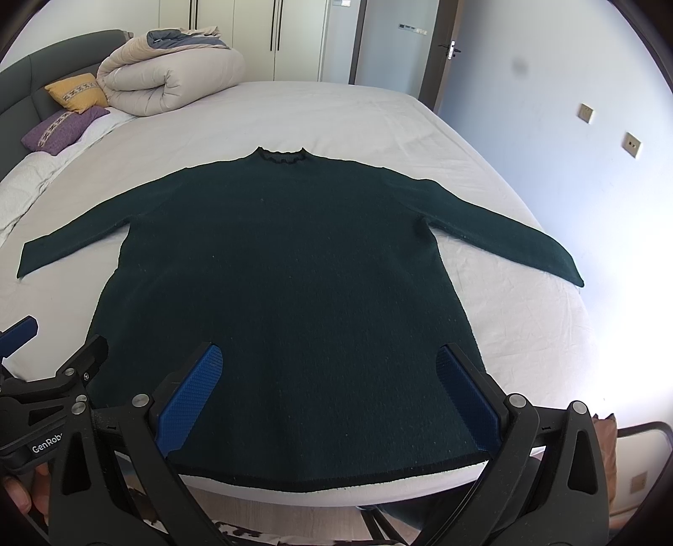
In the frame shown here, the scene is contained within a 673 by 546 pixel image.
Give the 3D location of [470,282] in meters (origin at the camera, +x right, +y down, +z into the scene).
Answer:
(0.225, 0.006, 0.400)

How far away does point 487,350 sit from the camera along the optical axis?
0.326 metres

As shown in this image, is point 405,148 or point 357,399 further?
point 405,148

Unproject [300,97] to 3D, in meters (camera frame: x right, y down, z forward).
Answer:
(-0.177, -0.886, 1.041)

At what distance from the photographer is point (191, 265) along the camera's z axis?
1.141 feet

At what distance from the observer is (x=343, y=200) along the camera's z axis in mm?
480

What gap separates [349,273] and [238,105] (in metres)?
1.053

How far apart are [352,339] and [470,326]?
0.595 feet

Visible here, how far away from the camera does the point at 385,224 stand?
45.4cm

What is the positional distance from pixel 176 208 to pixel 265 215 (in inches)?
7.39

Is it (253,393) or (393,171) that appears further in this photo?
(393,171)

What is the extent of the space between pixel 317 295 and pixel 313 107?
938mm

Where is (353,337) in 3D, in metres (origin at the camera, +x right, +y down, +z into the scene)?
(0.021, 0.072, 0.316)

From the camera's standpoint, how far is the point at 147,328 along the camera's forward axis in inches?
10.75

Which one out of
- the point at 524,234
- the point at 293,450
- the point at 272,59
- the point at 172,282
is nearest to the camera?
the point at 293,450

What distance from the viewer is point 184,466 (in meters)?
0.188

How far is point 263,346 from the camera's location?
0.959ft

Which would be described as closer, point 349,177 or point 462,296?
point 462,296

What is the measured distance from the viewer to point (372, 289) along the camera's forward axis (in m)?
0.366

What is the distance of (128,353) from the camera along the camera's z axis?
0.246 metres

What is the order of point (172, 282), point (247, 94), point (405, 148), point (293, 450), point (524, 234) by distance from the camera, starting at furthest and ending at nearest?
point (247, 94), point (405, 148), point (524, 234), point (172, 282), point (293, 450)

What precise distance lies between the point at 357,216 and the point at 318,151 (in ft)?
0.966

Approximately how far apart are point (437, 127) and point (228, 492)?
49.73 inches
